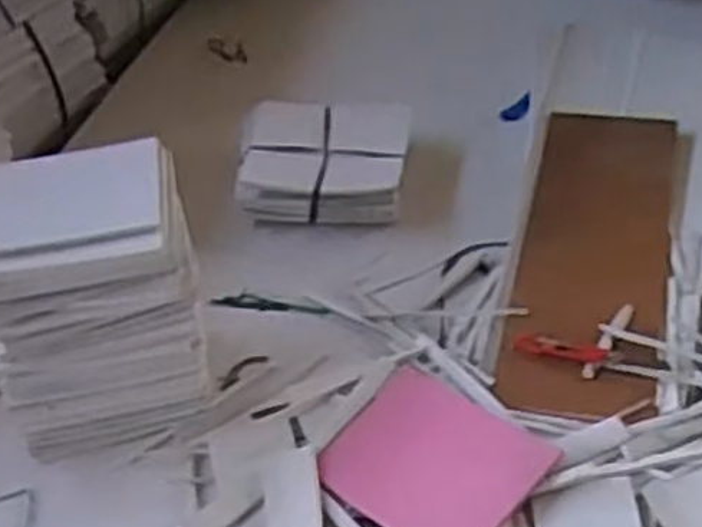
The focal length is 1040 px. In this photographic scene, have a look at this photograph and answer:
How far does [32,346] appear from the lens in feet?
4.42

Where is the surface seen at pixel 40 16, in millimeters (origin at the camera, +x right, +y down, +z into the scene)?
(-595, -472, 2023)

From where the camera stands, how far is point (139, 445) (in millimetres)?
1453

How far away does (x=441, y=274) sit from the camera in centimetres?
166.5

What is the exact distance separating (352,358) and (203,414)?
232 millimetres

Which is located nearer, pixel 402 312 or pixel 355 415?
pixel 355 415

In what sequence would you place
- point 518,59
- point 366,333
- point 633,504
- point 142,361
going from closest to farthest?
point 633,504, point 142,361, point 366,333, point 518,59

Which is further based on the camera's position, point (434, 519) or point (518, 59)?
point (518, 59)

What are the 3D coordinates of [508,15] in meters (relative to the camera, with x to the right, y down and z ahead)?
(0.333, -0.521, 2.217)

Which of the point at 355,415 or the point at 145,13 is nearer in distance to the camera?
the point at 355,415

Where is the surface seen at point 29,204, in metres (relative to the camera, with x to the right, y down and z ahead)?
(-0.398, -0.072, 1.292)

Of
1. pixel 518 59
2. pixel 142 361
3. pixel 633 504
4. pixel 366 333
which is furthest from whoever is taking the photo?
pixel 518 59

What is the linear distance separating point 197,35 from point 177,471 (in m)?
1.15

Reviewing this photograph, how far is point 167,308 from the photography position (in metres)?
1.37

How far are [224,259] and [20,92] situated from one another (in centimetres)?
56.6

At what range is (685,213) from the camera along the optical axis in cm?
167.0

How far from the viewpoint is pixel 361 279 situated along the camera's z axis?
1675mm

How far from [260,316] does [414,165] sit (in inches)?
15.10

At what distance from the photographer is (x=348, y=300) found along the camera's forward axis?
5.366 ft

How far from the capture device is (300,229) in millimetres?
1775

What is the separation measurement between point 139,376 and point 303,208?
47.5 cm

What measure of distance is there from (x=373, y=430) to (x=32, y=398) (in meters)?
0.46

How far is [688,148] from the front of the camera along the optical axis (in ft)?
5.85
